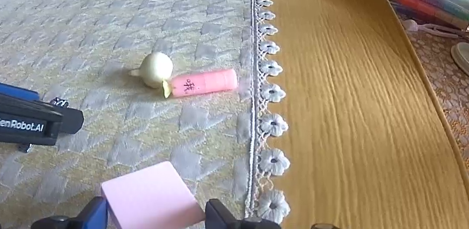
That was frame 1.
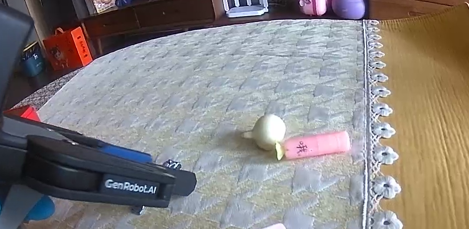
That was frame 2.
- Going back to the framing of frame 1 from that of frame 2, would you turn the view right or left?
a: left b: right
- b
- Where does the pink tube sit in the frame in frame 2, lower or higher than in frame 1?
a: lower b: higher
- a
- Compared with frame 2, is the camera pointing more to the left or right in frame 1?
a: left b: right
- b
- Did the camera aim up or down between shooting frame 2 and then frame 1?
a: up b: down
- b
